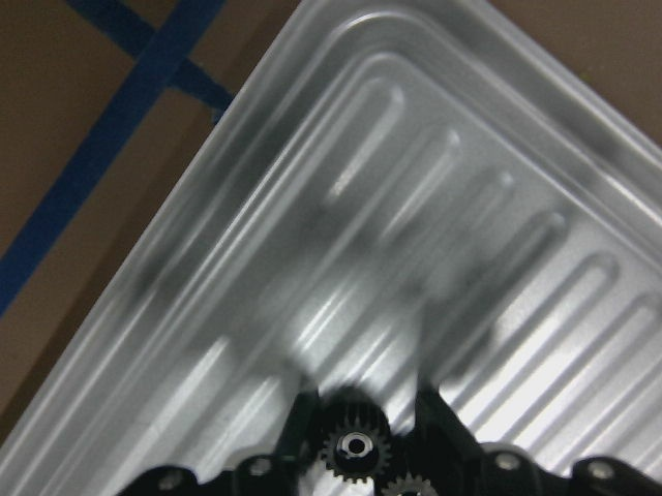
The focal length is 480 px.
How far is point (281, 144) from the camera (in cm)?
13.4
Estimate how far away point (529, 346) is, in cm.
14.6
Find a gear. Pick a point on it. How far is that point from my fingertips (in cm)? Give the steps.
Where the fingertips would meet: at (368, 421), depth ≈ 16.0 cm
Gear: at (355, 450), depth ≈ 14.0 cm
Ahead = object depth - fingertip depth = 14.0 - 16.0 = -2.0 cm
Right of the fingertips ≈ -0.5 cm
Down from the fingertips ≈ 0.1 cm
Total distance = sqrt(ahead^2 + right^2 + down^2) = sqrt((-2.0)^2 + (-0.5)^2 + 0.1^2) = 2.1 cm
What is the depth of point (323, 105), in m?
0.132
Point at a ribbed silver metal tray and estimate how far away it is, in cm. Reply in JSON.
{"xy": [412, 200], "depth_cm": 13.7}
